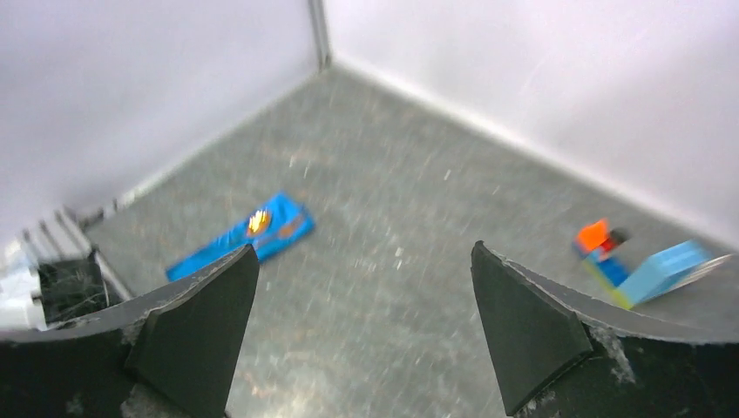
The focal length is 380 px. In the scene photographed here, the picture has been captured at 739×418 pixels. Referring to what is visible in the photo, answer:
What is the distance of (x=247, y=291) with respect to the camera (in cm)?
13.8

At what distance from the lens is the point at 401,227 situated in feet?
2.227

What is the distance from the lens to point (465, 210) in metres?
0.692

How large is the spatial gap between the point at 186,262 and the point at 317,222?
23.4 cm

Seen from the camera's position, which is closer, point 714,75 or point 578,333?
point 578,333

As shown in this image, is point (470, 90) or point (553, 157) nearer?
point (553, 157)

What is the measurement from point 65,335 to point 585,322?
95mm

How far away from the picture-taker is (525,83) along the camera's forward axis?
0.714 metres

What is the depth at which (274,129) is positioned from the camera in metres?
0.868

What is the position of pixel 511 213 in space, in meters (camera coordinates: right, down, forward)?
(0.262, 0.006, 0.682)

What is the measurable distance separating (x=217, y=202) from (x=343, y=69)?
51.3cm

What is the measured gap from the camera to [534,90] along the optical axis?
2.326ft

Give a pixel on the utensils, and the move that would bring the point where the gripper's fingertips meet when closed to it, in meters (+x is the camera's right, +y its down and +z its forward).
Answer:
(259, 222), offset (-0.195, 0.005, 0.533)

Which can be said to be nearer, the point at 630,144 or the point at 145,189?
the point at 630,144

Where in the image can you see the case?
(228, 242)

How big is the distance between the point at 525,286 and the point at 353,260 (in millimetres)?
555

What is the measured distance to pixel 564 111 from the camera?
2.276 feet

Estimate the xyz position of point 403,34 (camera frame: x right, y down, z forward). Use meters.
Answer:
(0.081, -0.393, 0.838)

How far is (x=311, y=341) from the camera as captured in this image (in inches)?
22.29
